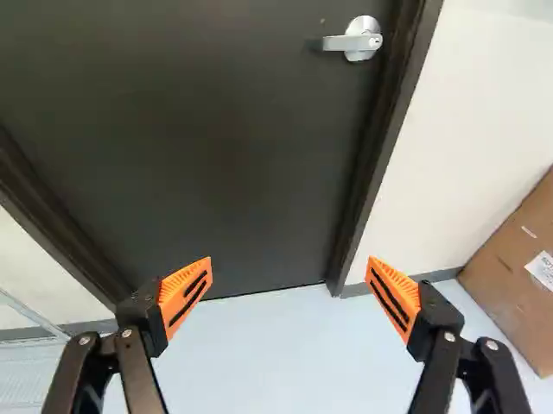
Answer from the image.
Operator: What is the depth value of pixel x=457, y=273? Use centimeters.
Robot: 103.4 centimeters
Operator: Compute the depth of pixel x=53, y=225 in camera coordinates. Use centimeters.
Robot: 57.4 centimeters
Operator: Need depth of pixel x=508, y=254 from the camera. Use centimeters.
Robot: 80.2 centimeters
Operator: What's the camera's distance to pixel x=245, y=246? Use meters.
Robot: 0.810 meters
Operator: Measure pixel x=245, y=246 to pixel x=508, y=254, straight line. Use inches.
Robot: 41.2 inches
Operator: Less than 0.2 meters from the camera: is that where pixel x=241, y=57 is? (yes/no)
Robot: no
